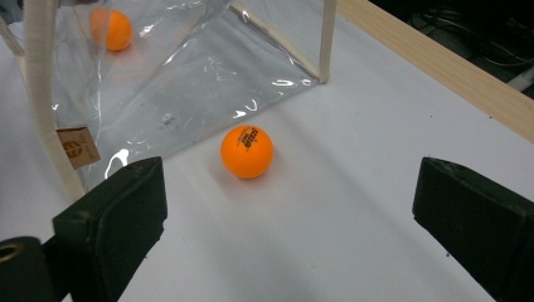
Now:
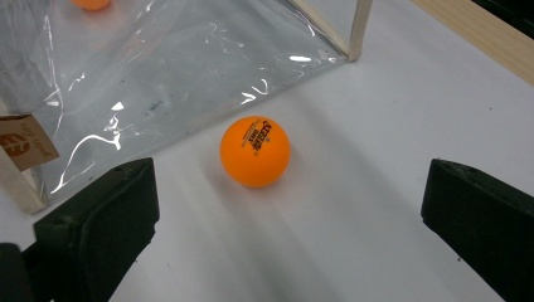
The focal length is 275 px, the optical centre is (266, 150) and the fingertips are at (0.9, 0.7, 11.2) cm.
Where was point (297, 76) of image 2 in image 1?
[279, 96]
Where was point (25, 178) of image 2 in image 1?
[77, 174]
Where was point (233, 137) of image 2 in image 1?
[230, 140]
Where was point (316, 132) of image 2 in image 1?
[295, 138]
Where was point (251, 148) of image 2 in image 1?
[243, 147]
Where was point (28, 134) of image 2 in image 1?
[82, 141]
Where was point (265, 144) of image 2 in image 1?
[253, 143]
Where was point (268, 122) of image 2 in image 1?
[256, 129]
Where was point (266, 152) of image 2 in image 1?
[255, 150]
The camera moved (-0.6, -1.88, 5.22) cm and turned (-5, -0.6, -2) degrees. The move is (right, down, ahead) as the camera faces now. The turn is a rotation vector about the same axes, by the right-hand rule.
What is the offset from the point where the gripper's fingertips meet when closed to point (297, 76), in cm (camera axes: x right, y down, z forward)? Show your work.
In image 1: (279, 96)
Lens distortion: small
Without the rotation = (279, 96) rotated by (5, 0.6, 2) degrees = (285, 71)
Shift in x = 285 − 297 = -12 px
Pixels from centre = 285 − 266 = 19 px
Depth = (focal length × move right − pixels from centre × move ahead) ÷ shift = (275 × (-0.6) − 19 × 5.22) ÷ (-12) = (-165 − 99.18) ÷ (-12) = -264.18 ÷ (-12) = 22.0 cm
Right of the camera = (x − centre x) × depth ÷ focal length = (297 − 266) × 22.0 ÷ 275 = 2.5 cm
Down from the camera = (y − centre y) × depth ÷ focal length = (76 − 150) × 22.0 ÷ 275 = -5.9 cm
Offset = (right, down, depth) − fingertips = (2.5, -5.9, 22.0) − (0.9, 0.7, 11.2) = (1.6, -6.6, 10.8) cm
Would the fingertips close on that exact spot? no
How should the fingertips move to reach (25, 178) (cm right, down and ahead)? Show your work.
In image 1: (77, 174)
Lens distortion: small
Without the rotation = (77, 174) rotated by (5, 0.6, 2) degrees = (81, 143)
Shift in x = 81 − 25 = 56 px
Pixels from centre = 81 − 266 = -185 px
Depth = (focal length × move right − pixels from centre × move ahead) ÷ shift = (275 × (-0.6) − (-185) × 5.22) ÷ 56 = (-165 − (-965.7)) ÷ 56 = 800.7 ÷ 56 = 14.3 cm
Right of the camera ≈ -12.7 cm
Down from the camera ≈ 1.5 cm
Offset = (right, down, depth) − fingertips = (-12.7, 1.5, 14.3) − (0.9, 0.7, 11.2) = (-13.6, 0.8, 3.1) cm
Would the fingertips close on that exact spot? no
